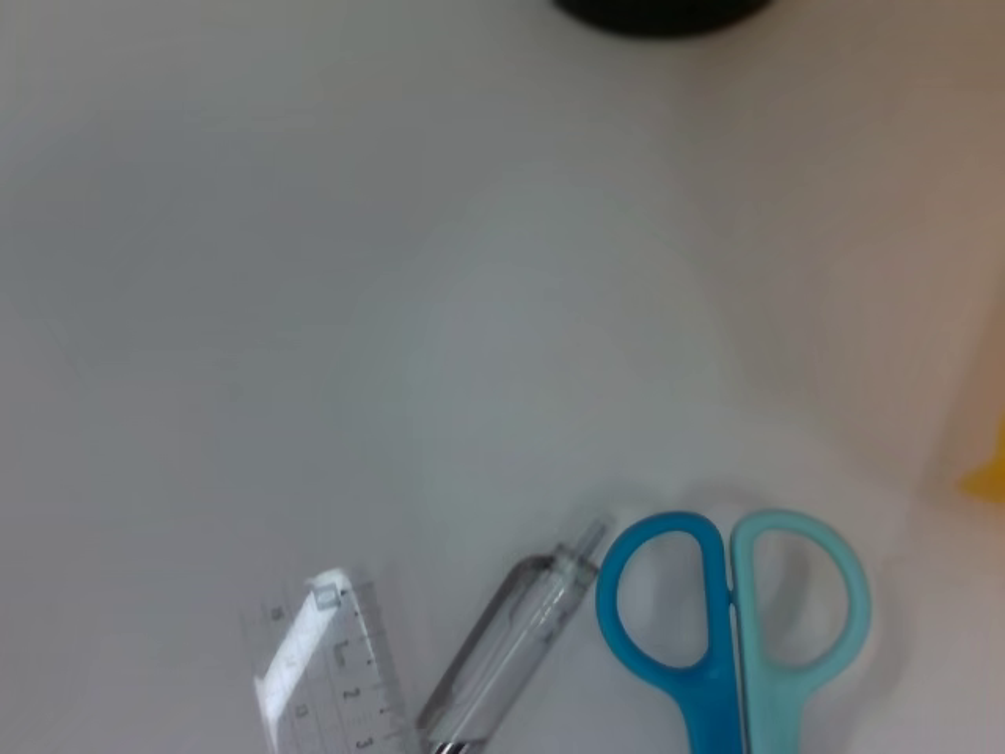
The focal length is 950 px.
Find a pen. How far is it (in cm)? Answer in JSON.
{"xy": [511, 644], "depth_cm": 20.2}
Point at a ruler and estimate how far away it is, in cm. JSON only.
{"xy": [332, 662], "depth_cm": 20.0}
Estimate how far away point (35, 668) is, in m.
0.220
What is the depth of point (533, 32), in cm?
24.8
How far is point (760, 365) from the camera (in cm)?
21.9
